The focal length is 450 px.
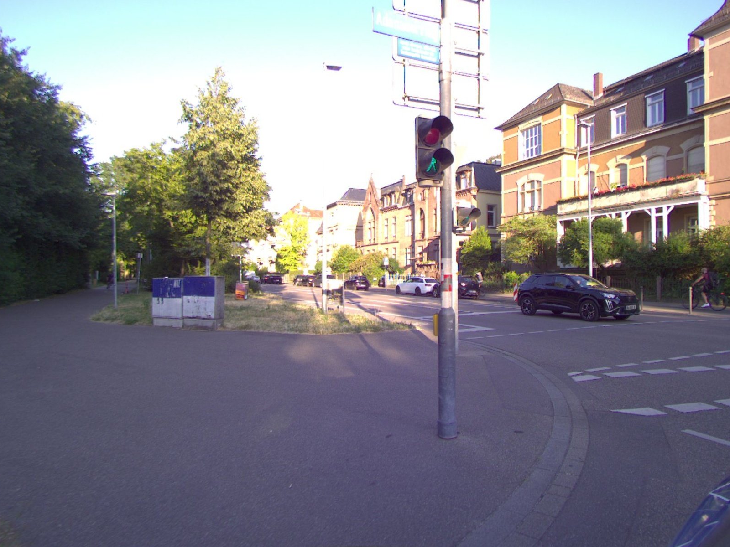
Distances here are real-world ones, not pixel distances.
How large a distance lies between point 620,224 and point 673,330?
19040mm

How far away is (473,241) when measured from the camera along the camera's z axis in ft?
142

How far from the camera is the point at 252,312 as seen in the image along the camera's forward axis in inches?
586

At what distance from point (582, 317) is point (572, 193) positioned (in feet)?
68.5

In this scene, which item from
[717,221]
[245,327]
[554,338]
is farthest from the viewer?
[717,221]

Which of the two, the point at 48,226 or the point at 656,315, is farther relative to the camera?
the point at 48,226

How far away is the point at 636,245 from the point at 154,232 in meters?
36.8

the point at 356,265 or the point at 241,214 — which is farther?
the point at 356,265

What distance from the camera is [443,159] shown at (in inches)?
160

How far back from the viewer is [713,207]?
25786mm

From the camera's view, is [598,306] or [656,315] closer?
[598,306]

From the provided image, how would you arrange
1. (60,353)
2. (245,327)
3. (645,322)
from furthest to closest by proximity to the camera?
(645,322), (245,327), (60,353)

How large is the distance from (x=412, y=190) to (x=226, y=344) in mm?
51326

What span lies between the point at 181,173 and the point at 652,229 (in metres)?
29.6

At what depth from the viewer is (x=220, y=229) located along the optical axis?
20.8 meters

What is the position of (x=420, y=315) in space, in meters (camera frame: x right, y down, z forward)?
(2.06, 1.50, 16.77)

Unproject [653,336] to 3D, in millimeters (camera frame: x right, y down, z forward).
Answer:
(6649, 1403, 10527)

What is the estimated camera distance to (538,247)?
37.6m

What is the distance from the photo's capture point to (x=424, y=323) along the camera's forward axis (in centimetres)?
1415

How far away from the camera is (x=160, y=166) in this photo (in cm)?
3339

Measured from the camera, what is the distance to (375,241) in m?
65.9

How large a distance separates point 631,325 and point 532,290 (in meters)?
4.46

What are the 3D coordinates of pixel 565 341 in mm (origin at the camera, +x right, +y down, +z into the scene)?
(4371, 1434, 9957)
